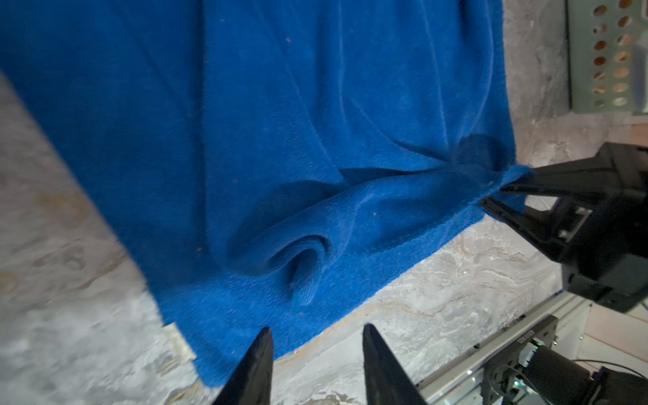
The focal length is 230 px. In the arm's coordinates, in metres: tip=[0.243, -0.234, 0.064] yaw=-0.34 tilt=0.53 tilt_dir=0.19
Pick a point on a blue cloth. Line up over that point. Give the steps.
Blue cloth: at (284, 142)
Going straight down, the gripper lands at: (280, 285)
Offset right in the image ≈ 0.004 m
Offset up in the image ≈ 0.076 m
Image right, in the arm's axes = (cos(yaw), sin(yaw)) = (cos(-0.34), sin(-0.34)) = (0.943, -0.333)
Image up, in the arm's axes = (-sin(yaw), cos(yaw)) = (0.333, 0.943)
Move = offset right × image right + offset up × image up = 0.004 × (0.943, -0.333) + 0.076 × (0.333, 0.943) = (0.029, 0.070) m
New position = tip + move = (0.243, -0.234) + (0.029, 0.070) = (0.272, -0.164) m
Distance to move = √(0.029² + 0.070²) = 0.076 m
Lined up before moving (within 0.02 m)? 0.076 ≥ 0.02, so no
